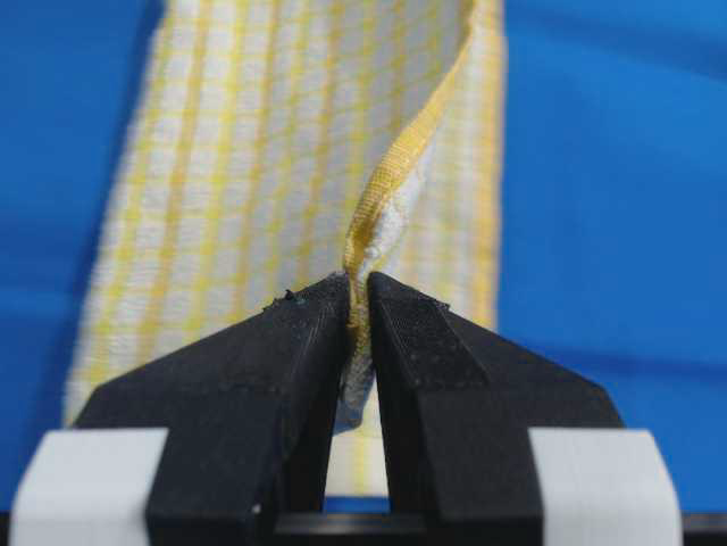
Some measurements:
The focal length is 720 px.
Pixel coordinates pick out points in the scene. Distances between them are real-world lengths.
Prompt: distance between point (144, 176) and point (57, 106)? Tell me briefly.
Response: Going straight from point (144, 176) to point (57, 106) covers 4.3 centimetres.

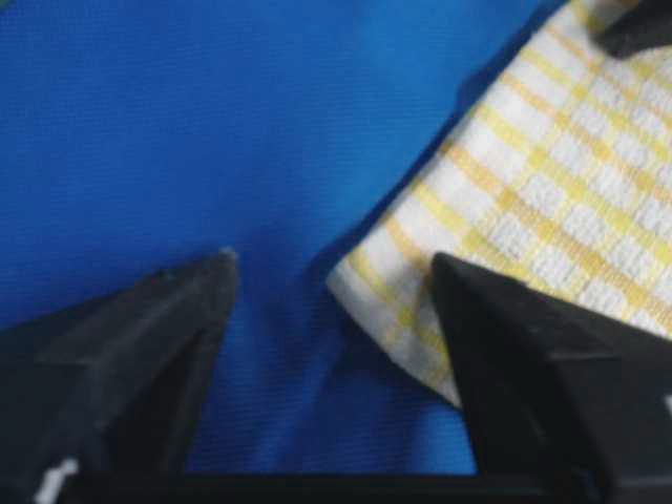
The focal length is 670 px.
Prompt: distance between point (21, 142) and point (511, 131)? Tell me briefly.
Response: Going straight from point (21, 142) to point (511, 131) covers 12.1 centimetres.

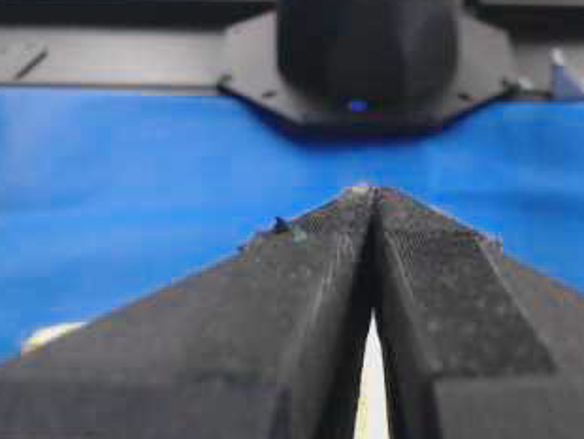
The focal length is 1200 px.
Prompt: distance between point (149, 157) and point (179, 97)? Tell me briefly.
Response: Going straight from point (149, 157) to point (179, 97) covers 8.0 centimetres.

